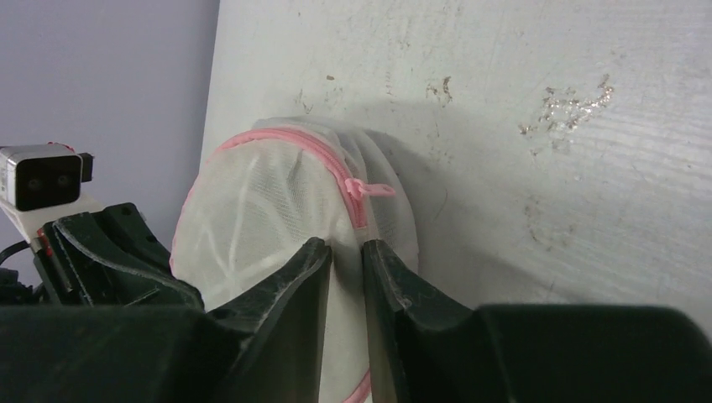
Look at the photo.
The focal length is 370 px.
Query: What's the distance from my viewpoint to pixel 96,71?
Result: Approximately 0.559 metres.
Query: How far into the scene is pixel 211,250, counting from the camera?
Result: Approximately 0.204 metres.
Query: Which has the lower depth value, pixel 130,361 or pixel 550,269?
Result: Pixel 130,361.
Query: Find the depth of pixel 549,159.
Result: Approximately 0.153 metres.
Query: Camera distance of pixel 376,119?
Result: Approximately 0.248 metres.
